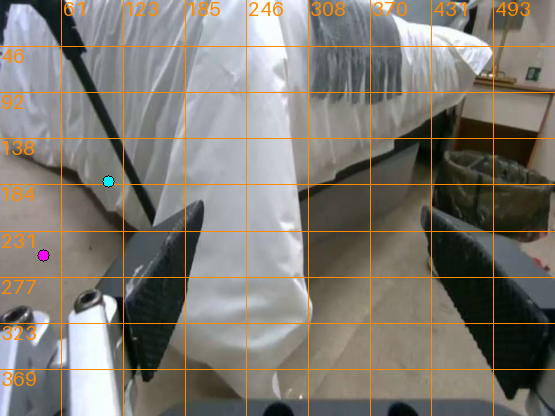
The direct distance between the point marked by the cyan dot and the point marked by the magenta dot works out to 9.5 inches.
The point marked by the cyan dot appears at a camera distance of 26.9 inches.
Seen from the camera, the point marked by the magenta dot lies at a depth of 28.4 inches.
